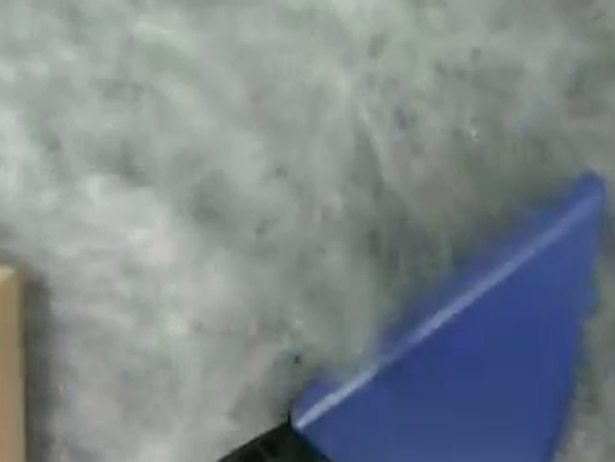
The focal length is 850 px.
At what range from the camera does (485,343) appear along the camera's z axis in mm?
106

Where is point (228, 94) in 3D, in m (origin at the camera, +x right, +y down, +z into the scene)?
(-0.010, -0.017, 0.107)

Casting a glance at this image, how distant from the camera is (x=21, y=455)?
122mm

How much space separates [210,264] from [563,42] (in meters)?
0.05

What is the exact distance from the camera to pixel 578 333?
105 mm

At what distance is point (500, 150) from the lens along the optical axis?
0.350 ft

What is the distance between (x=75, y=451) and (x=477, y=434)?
59 millimetres

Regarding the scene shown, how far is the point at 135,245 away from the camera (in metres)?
0.11

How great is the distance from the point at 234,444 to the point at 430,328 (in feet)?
0.12

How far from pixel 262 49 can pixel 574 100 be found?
0.04m

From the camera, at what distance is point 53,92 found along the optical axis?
10.9 centimetres

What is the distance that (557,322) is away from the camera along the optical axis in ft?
0.34

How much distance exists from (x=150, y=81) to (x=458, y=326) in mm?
49

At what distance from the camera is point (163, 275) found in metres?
0.12

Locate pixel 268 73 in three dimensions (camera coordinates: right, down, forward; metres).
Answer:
(-0.005, -0.019, 0.106)

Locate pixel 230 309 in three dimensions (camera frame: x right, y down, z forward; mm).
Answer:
(-10, 11, 116)

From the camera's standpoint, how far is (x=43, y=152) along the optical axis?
0.11m

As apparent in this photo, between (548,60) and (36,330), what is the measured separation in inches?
3.02
